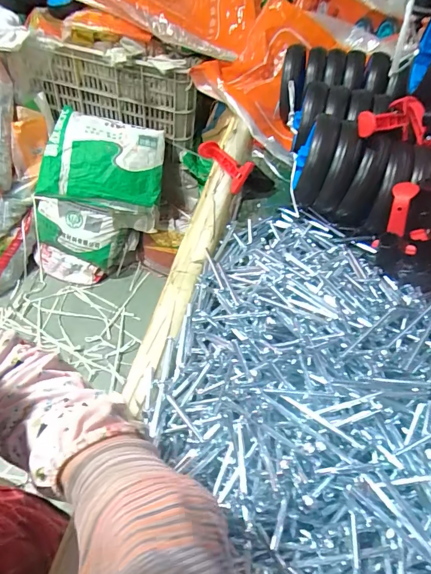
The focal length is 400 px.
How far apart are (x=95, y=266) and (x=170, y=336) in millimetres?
957

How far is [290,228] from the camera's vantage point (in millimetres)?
608

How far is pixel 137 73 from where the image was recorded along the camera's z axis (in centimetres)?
112.3

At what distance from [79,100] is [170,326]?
42.77 inches

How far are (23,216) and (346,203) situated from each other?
1.137 m

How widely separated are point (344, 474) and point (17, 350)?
11.65 inches

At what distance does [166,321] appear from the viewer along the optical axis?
472 mm

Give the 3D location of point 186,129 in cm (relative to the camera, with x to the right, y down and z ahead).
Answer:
(-9.4, -50.4, 127.1)

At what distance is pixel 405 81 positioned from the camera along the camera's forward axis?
66.7cm

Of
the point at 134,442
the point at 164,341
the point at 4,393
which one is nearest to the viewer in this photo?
the point at 134,442

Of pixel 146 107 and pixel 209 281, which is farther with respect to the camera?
pixel 146 107

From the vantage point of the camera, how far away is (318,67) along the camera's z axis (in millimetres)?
709

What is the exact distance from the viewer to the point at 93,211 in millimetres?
1248

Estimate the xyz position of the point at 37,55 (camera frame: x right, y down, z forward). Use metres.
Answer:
(-0.511, -0.666, 1.147)

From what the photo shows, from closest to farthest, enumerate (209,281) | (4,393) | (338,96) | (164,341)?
(4,393) < (164,341) < (209,281) < (338,96)

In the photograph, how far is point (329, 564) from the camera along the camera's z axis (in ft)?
0.966

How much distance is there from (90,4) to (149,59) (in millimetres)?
239

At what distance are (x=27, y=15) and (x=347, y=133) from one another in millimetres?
1192

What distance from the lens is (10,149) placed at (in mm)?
1264

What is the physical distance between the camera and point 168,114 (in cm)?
121.4

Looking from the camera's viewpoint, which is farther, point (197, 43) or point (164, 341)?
point (197, 43)

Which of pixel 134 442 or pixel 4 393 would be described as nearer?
pixel 134 442

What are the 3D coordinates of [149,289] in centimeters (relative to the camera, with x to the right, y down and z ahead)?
(-22.7, 0.8, 136.0)
